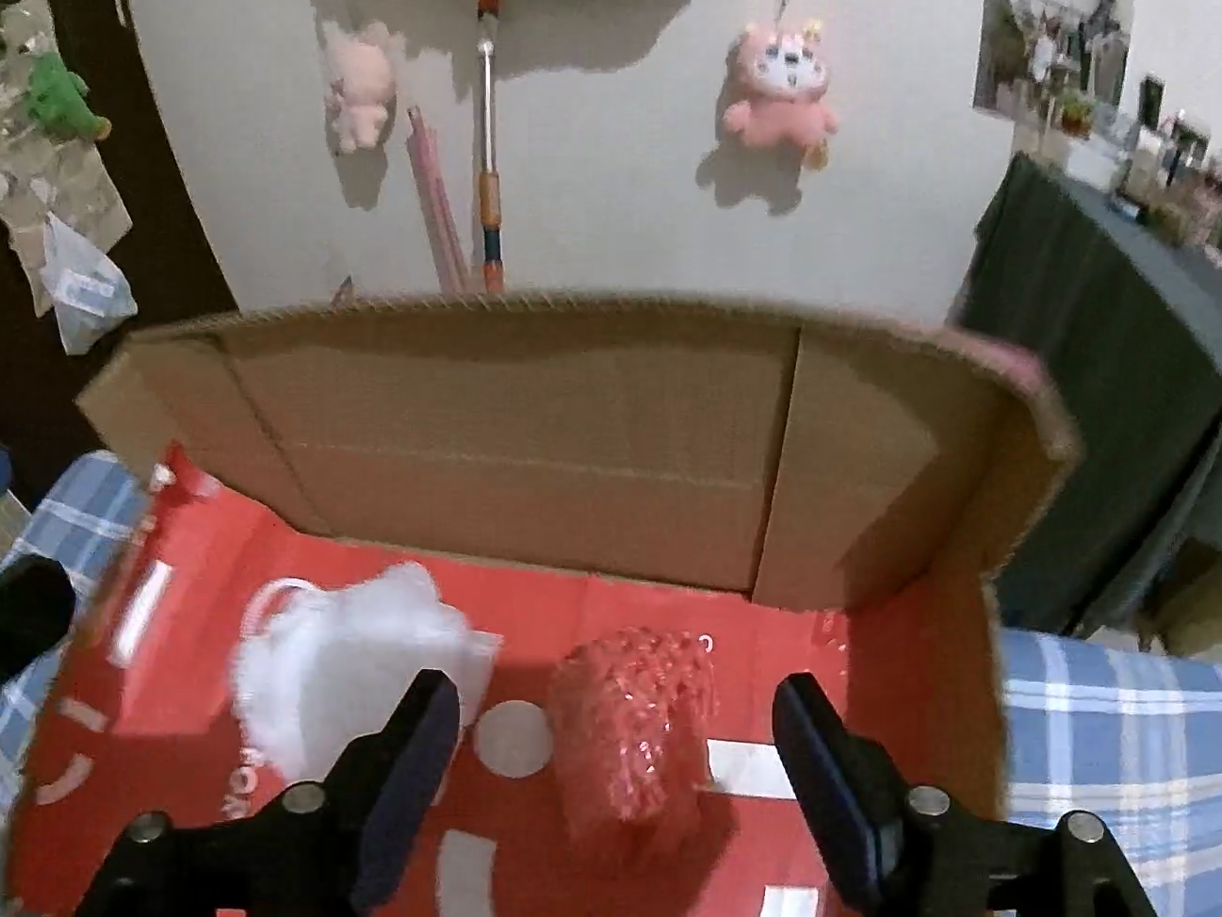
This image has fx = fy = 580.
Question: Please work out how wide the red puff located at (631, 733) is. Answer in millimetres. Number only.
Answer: 49

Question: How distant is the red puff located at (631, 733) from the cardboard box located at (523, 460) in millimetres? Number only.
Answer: 101

